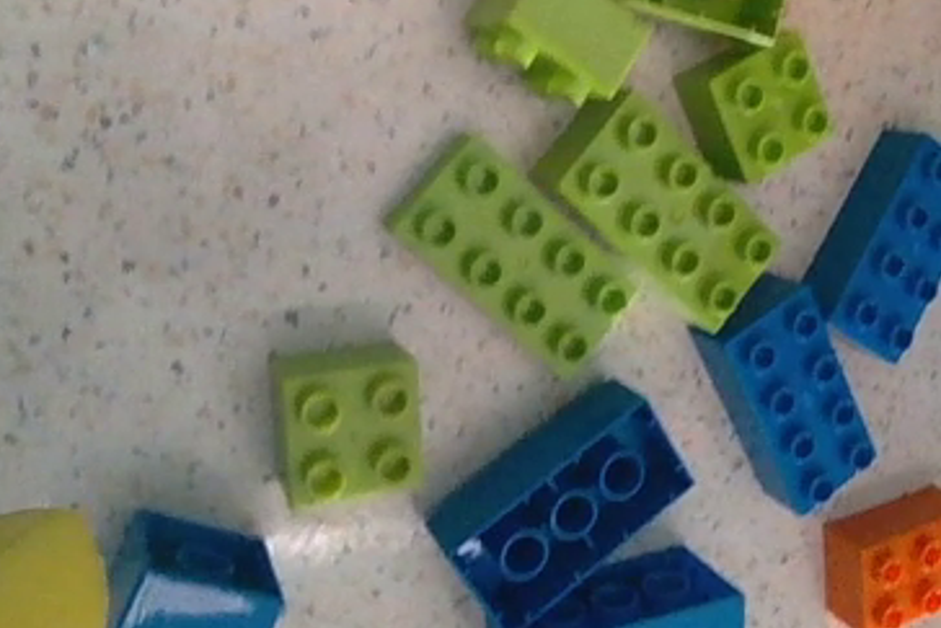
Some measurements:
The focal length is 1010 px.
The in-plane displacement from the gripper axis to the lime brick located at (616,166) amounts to 5 mm right and 33 mm down.
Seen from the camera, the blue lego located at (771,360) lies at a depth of 277 mm.
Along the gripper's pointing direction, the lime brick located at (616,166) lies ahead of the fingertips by 161 mm.
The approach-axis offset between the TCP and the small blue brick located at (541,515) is 125 mm.
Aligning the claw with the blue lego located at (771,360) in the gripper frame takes 49 mm right and 92 mm down.
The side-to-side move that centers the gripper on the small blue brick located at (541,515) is 13 mm left.
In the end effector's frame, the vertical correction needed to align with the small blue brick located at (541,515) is 115 mm down.
